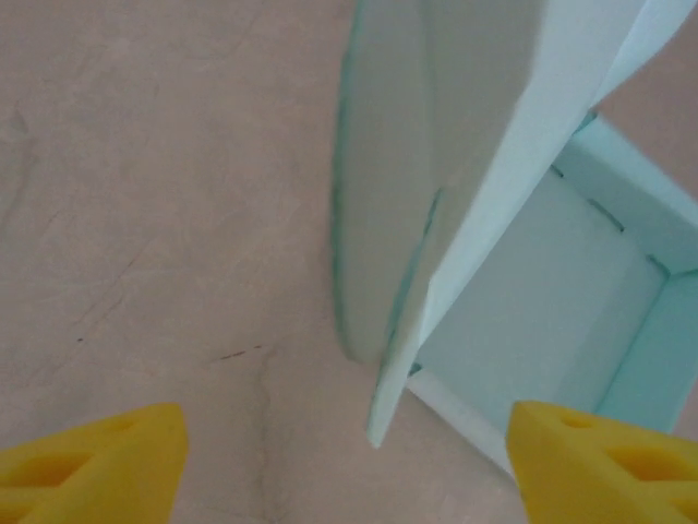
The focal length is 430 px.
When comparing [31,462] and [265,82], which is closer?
[31,462]

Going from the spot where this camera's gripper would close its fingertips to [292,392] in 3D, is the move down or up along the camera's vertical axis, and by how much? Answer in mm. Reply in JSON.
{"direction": "down", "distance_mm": 20}

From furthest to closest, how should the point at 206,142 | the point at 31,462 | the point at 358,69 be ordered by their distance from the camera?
the point at 358,69
the point at 206,142
the point at 31,462

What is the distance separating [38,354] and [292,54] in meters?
0.179

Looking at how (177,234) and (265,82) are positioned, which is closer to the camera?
(177,234)

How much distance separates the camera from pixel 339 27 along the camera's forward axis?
22.8cm

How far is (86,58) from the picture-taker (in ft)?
0.639

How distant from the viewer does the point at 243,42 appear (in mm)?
214

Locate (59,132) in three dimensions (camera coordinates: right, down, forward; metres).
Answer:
(-0.124, -0.057, 0.186)

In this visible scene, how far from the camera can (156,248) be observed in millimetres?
185

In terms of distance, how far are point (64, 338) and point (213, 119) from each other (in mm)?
115

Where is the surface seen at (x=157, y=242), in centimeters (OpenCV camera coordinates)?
(-8.0, -0.9, 18.5)

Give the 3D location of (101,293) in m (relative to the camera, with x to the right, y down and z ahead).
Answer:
(-0.100, 0.012, 0.176)

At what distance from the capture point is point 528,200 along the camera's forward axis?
0.231m

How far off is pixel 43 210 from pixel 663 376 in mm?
289

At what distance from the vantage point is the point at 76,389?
0.167m

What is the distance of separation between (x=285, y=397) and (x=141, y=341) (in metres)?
0.064

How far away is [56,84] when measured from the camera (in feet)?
0.622

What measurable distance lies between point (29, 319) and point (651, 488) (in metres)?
0.200

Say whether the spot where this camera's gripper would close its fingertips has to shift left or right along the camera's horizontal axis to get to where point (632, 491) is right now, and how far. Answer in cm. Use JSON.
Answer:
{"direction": "right", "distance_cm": 3.8}

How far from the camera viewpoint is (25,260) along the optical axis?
0.173 m

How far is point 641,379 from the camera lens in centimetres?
20.8

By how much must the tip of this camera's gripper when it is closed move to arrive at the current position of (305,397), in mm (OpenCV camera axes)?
(-17, 23, 92)

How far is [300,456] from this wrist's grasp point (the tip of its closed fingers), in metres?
0.100

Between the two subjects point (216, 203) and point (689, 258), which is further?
point (689, 258)

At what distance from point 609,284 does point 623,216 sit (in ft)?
0.127

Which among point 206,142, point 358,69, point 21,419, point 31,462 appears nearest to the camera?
point 31,462
